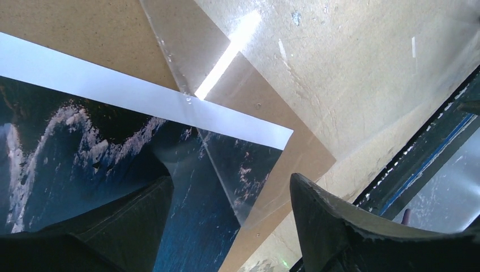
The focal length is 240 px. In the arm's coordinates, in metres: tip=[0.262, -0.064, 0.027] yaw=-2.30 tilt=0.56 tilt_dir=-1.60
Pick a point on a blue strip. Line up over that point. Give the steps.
Blue strip: pixel (467, 118)
Going straight down, the gripper lands at: (219, 163)
Gap right in the picture: about 0.356 m
Gap up in the picture: about -0.033 m, after correcting for the viewing angle (in raw pixels, the point is above the landing spot)
Picture right, in the arm's axes = (cos(yaw), sin(yaw)) = (cos(-2.30), sin(-2.30)) = (-0.666, -0.746)
Picture up, in the arm's axes = (-sin(yaw), cos(yaw)) = (0.746, -0.666)
Move = gap right * picture right + gap up * picture up = 0.356 * (-0.666, -0.746) + (-0.033) * (0.746, -0.666) = (-0.262, -0.244) m
New position = tip + move = (0.262, -0.064) + (-0.262, -0.244) = (0.000, -0.308) m
Distance to move = sqrt((-0.262)^2 + (-0.244)^2) = 0.358 m
Lined up before moving (within 0.02 m)? 0.358 >= 0.02, so no
